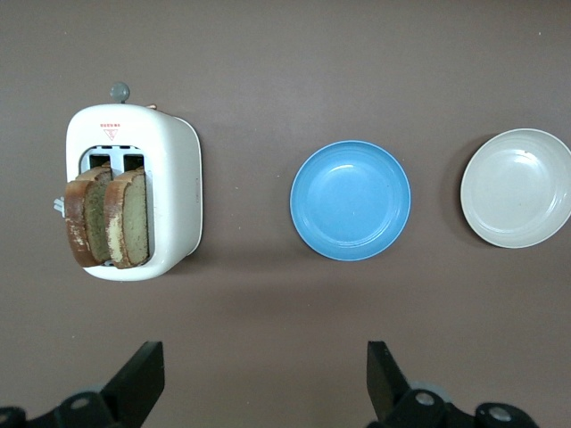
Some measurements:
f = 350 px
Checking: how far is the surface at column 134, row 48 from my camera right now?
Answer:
approximately 55.3cm
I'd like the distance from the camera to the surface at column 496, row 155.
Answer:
approximately 57.7cm
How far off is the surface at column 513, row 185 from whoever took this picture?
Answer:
approximately 58.5cm
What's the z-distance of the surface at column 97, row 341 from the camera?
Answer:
approximately 62.5cm
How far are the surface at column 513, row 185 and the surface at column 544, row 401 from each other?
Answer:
approximately 41.9cm
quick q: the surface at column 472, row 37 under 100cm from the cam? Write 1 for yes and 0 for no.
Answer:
1
